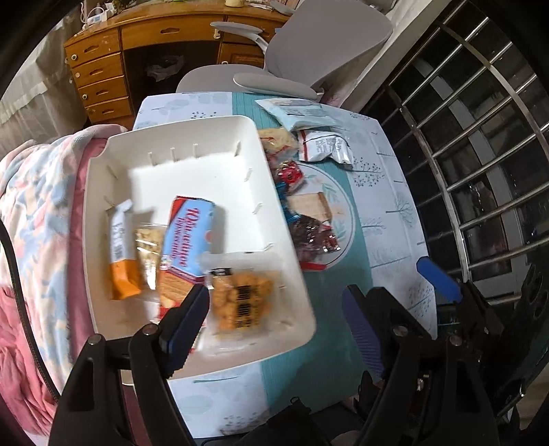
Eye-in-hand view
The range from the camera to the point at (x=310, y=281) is 13.0 inches.
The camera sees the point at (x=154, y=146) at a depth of 10.7 inches.
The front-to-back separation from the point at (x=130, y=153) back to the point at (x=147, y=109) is 3.1 inches.
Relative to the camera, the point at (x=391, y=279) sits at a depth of 15.1 inches.
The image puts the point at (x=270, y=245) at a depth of 11.8 inches.
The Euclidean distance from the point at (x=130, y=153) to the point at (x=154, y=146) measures 1.7 inches.
